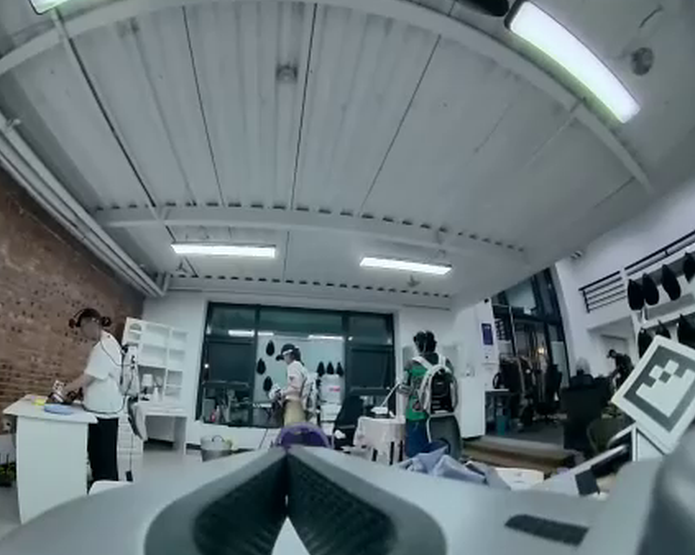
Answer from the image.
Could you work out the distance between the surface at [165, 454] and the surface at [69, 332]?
About 6.5 feet
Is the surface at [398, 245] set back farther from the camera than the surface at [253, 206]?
Yes
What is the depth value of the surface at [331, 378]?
About 12.1 feet
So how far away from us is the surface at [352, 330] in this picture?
About 14.7 feet
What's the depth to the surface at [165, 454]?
About 6.8 feet
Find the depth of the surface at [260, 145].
About 6.1 feet
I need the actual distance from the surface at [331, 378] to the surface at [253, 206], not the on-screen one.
About 9.0 feet
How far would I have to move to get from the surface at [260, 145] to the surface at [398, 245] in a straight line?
About 6.9 feet
